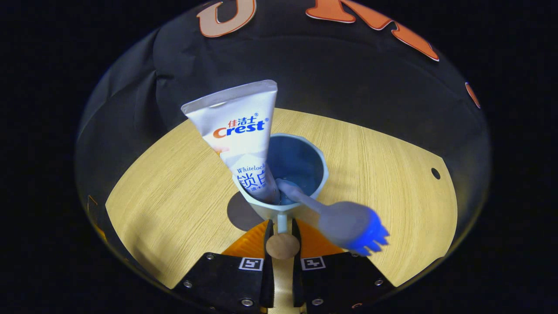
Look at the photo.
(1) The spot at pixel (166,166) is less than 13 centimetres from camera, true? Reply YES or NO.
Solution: NO
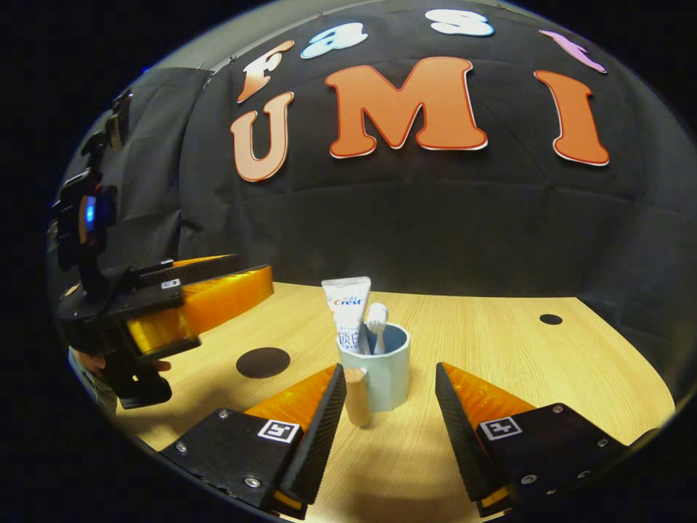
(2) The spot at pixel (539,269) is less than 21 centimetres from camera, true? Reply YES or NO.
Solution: NO
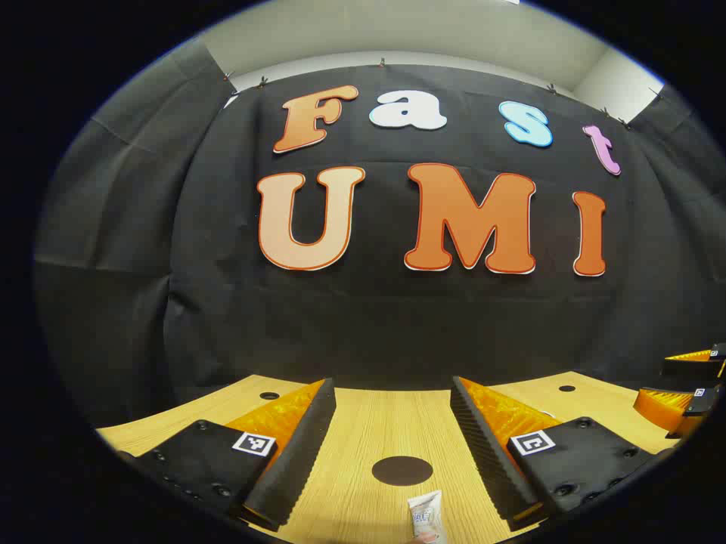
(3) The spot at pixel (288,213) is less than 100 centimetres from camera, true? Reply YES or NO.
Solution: YES
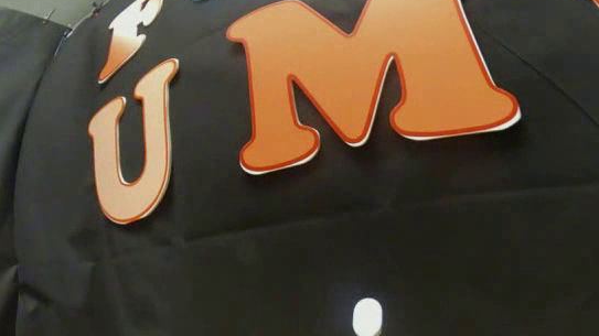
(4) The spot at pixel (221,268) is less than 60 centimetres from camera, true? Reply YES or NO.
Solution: YES
